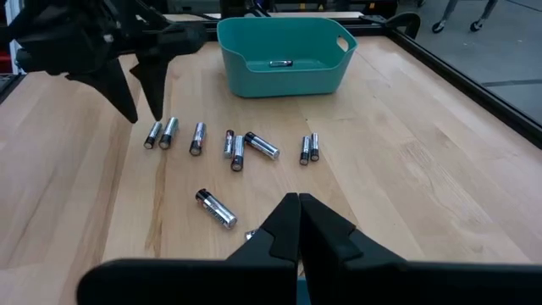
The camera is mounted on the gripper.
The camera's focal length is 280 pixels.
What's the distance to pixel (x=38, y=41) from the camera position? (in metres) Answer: 0.210 m
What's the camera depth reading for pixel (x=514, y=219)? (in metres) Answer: 0.283 m
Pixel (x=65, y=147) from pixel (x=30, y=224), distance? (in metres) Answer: 0.108 m
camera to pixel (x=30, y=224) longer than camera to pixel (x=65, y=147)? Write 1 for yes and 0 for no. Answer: 0
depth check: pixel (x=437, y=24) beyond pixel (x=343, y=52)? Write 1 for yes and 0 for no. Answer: 1
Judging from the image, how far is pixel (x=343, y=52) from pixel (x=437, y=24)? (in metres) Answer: 3.664 m
